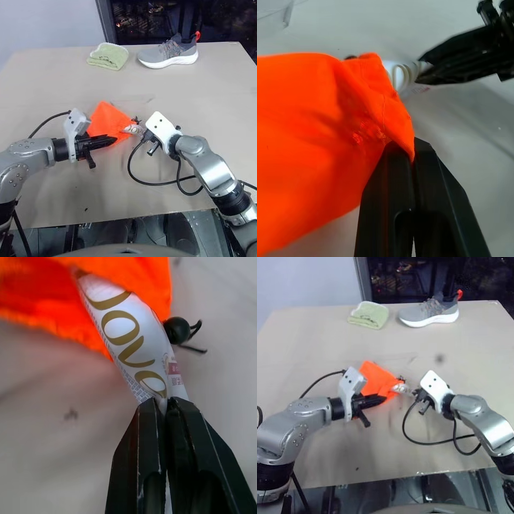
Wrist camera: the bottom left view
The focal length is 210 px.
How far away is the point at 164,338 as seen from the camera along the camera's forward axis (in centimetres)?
10.9

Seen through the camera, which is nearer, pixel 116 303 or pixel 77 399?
pixel 116 303

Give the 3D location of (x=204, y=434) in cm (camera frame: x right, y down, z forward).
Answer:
(2.4, 1.5, 6.5)

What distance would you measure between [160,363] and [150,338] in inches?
0.53

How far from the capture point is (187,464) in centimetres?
6.0

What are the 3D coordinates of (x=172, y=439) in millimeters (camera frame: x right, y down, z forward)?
(14, 17, 67)

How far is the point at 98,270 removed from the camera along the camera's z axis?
0.350 ft

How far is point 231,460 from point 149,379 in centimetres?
5.1

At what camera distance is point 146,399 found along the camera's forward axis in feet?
0.33

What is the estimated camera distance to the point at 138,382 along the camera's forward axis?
102 millimetres

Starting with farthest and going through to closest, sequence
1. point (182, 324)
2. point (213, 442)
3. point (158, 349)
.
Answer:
point (182, 324), point (158, 349), point (213, 442)

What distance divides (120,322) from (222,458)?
76 millimetres

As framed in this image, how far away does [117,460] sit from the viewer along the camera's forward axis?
0.208 feet

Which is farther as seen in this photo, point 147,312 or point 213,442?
point 147,312

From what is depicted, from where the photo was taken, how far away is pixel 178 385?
103mm

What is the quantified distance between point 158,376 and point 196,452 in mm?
47

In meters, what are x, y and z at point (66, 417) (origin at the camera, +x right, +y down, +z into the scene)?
(-0.040, 0.021, 0.139)

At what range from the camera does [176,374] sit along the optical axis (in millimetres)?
105

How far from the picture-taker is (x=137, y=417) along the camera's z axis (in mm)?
78

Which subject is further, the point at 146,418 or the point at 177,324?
the point at 177,324

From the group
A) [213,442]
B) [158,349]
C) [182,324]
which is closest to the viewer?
[213,442]
